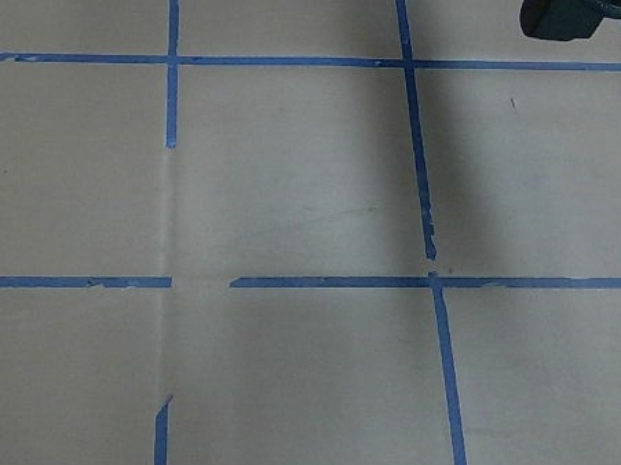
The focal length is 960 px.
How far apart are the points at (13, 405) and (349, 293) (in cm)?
30.3
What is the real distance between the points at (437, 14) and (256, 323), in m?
0.395
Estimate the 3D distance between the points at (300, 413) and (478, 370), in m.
0.159
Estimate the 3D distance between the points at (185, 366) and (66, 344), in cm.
10.4
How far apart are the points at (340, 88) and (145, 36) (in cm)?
20.8
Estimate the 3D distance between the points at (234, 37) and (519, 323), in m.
0.394
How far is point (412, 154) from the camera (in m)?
0.931
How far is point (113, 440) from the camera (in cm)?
77.6
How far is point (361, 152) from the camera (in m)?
0.931
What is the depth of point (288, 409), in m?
0.800
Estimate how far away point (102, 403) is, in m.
0.798
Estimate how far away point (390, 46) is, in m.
0.989
